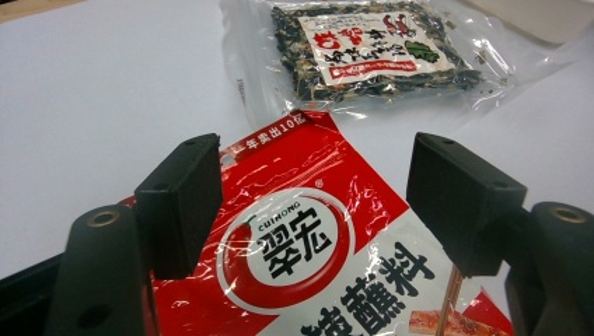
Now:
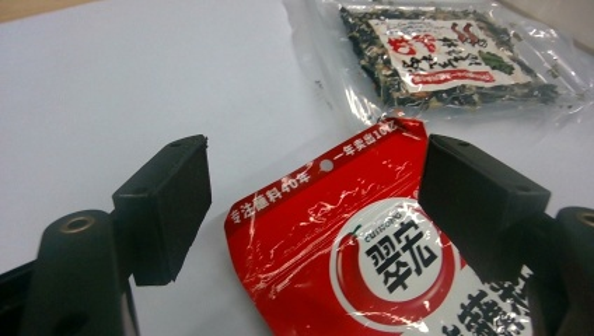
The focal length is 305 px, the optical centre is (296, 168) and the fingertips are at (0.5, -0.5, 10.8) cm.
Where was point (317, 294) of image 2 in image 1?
[203, 283]
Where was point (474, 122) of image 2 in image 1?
[395, 111]
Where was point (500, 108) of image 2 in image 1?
[419, 96]
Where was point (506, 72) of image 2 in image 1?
[430, 60]
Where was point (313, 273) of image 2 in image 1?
[202, 263]
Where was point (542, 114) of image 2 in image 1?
[463, 99]
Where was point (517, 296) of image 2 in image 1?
[404, 277]
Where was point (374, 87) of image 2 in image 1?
[292, 82]
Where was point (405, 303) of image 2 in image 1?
[287, 287]
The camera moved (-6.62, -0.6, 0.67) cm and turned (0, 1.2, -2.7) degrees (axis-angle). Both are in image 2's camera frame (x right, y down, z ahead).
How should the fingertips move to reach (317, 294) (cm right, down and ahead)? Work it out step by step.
Same point in image 1: (203, 283)
Lens distortion: small
Corrected for the turn = (203, 283) rotated by (0, -1.2, 2.7) degrees = (191, 279)
Shift in x = 191 − 317 = -126 px
Pixels from centre = 191 − 296 = -105 px
Depth = (focal length × move right − pixels from centre × move ahead) / shift = (305 × (-6.62) − (-105) × 0.67) / (-126) = (-2019.1 − (-70.35)) / (-126) = -1948.75 / (-126) = 15.5 cm
Right of the camera = (x − centre x) × depth / focal length = (317 − 296) × 15.5 / 305 = 1.1 cm
Down from the camera = (y − centre y) × depth / focal length = (294 − 168) × 15.5 / 305 = 6.4 cm
From the fingertips = (right, down, depth) − fingertips = (1.1, 6.4, 15.5) − (0.5, -0.5, 10.8) = (0.6, 6.9, 4.7) cm
Between the fingers? no
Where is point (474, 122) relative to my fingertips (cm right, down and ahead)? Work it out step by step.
Same point in image 1: (395, 111)
Lens distortion: small
Corrected for the turn = (395, 111) rotated by (0, -1.2, 2.7) degrees = (391, 116)
Shift in x = 391 − 474 = -83 px
Pixels from centre = 391 − 296 = 95 px
Depth = (focal length × move right − pixels from centre × move ahead) / shift = (305 × (-6.62) − 95 × 0.67) / (-83) = (-2019.1 − 63.65) / (-83) = -2082.75 / (-83) = 25.1 cm
Right of the camera = (x − centre x) × depth / focal length = (474 − 296) × 25.1 / 305 = 14.6 cm
Down from the camera = (y − centre y) × depth / focal length = (122 − 168) × 25.1 / 305 = -3.8 cm
From the fingertips = (right, down, depth) − fingertips = (14.6, -3.8, 25.1) − (0.5, -0.5, 10.8) = (14.1, -3.3, 14.3) cm
Between the fingers? no
